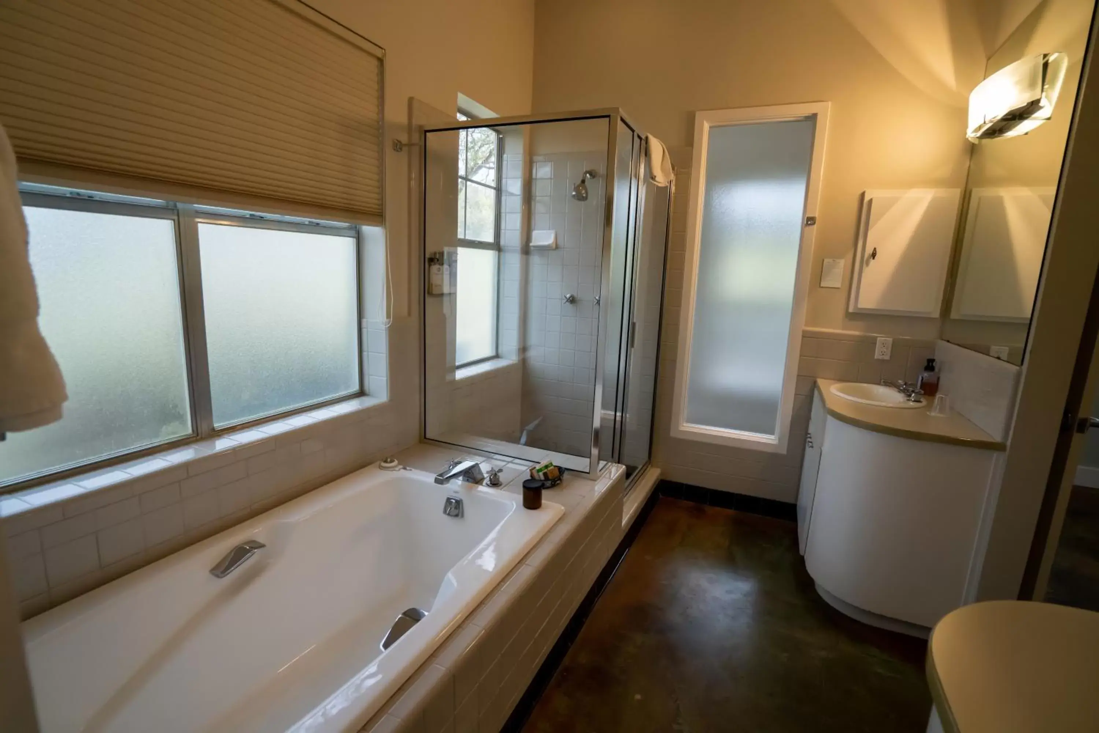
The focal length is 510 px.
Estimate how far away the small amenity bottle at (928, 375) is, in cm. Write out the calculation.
Edge pixels: (930, 357), (926, 396)
Actual span ~ 18.6 cm
Span in the image = sqrt((930 - 926)**2 + (396 - 357)**2) = 39 px
Distance = focal length * actual span / span in the image = 510 * 18.6 / 39 = 243.2 cm
